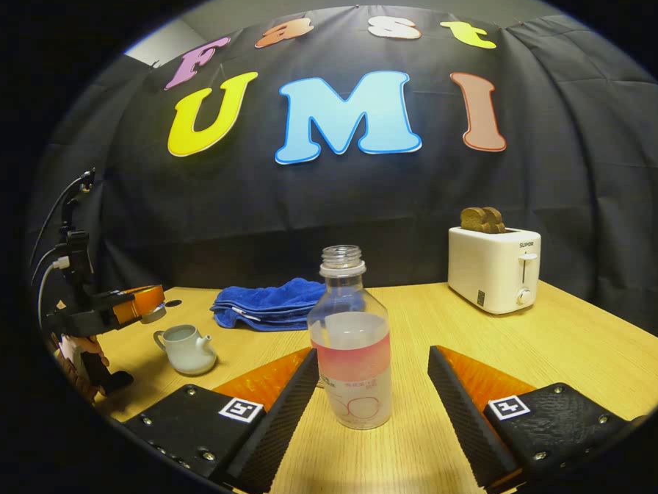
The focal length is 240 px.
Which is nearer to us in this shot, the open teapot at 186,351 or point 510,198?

The open teapot at 186,351

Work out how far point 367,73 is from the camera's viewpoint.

Approximately 49.6 cm

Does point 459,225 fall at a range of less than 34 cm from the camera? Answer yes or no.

No

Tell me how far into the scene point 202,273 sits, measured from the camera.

Approximately 66.0 cm

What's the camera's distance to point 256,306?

Approximately 45.0 cm

